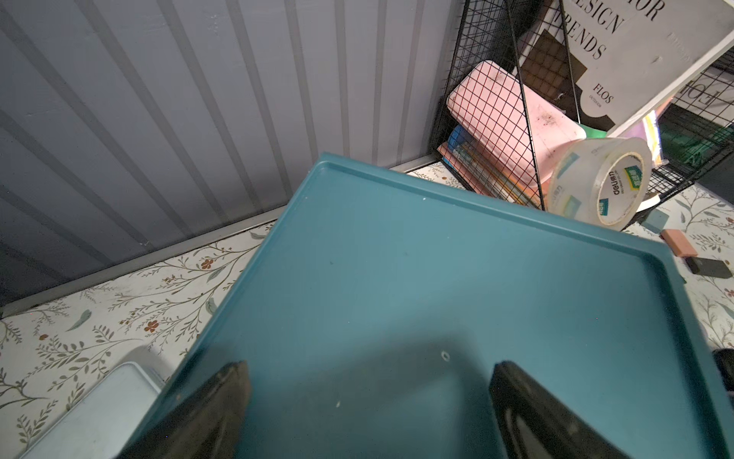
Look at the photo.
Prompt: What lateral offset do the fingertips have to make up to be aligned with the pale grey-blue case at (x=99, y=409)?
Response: 26.4 cm left

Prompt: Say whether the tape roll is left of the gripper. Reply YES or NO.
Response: NO

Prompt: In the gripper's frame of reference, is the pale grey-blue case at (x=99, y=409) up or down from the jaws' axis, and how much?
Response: 17.6 cm down

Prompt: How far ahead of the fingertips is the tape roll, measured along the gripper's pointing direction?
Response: 21.0 cm

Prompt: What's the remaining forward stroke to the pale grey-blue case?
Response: 8.8 cm

